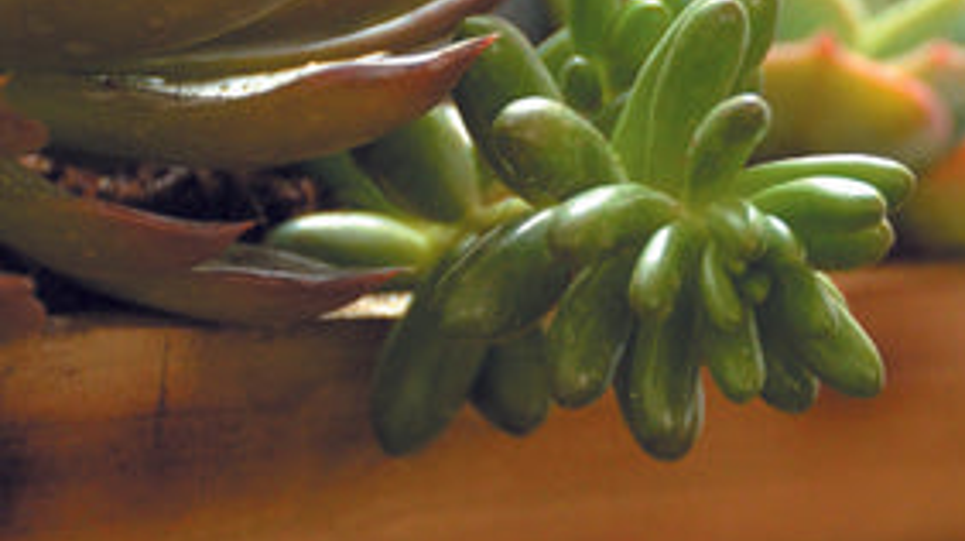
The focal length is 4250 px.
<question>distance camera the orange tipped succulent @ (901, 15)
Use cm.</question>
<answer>Approximately 38.4 cm.</answer>
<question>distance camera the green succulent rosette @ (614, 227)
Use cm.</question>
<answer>Approximately 30.2 cm.</answer>
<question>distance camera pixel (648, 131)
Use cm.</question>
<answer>Approximately 30.8 cm.</answer>
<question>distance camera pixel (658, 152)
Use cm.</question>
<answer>Approximately 30.8 cm.</answer>
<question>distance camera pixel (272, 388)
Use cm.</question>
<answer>Approximately 32.4 cm.</answer>
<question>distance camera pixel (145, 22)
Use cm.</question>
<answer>Approximately 29.7 cm.</answer>
